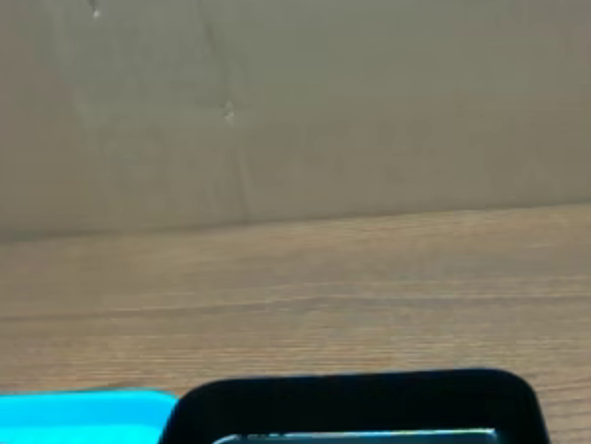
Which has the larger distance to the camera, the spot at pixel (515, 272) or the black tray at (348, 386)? The spot at pixel (515, 272) lies farther out.
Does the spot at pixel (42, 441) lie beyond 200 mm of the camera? Yes
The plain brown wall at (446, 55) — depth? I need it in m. Looks like 0.554 m.
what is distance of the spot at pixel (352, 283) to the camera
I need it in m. Somewhere near 0.516 m.
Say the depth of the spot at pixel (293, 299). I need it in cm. Somewhere near 50.6 cm.
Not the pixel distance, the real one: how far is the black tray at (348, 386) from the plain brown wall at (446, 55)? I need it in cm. About 33.2 cm apart.
